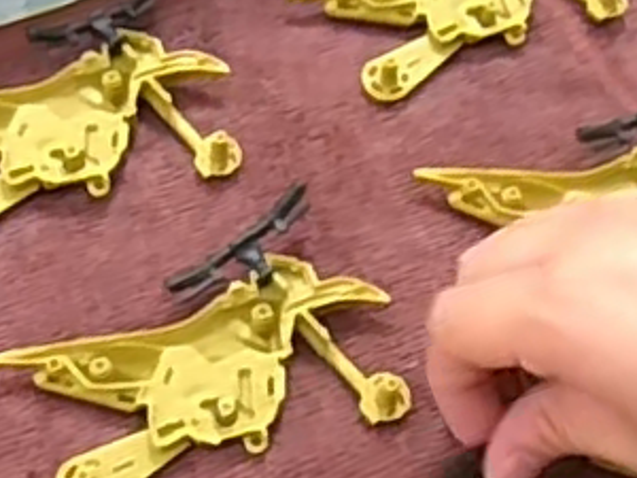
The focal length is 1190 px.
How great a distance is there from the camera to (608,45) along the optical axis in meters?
0.409

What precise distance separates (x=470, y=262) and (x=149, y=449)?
0.099 metres

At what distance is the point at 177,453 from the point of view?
1.049ft

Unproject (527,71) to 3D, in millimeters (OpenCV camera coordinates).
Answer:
(69, -55, 397)

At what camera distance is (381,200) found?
0.368 m

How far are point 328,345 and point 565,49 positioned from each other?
13.8cm

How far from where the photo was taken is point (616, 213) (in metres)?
0.276

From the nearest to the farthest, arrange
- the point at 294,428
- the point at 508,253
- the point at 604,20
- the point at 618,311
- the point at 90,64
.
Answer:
the point at 618,311 → the point at 508,253 → the point at 294,428 → the point at 90,64 → the point at 604,20

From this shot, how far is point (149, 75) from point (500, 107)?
113mm

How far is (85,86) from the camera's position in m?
0.367

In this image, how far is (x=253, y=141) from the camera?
372mm

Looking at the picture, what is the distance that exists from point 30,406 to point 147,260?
5.5 cm

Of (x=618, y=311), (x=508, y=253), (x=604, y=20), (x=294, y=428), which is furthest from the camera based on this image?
(x=604, y=20)

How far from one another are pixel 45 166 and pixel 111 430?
8.3 centimetres

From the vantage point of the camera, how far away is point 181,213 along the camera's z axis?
14.09 inches

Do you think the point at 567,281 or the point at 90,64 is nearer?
the point at 567,281

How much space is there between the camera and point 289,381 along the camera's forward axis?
1.101ft

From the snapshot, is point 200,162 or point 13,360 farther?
point 200,162

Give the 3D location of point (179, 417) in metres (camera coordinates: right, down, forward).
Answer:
(-0.037, 0.048, 0.319)

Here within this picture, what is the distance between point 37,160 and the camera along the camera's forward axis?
0.352m

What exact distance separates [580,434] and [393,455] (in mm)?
58

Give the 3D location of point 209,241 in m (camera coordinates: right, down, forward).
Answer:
(-0.033, 0.001, 0.356)
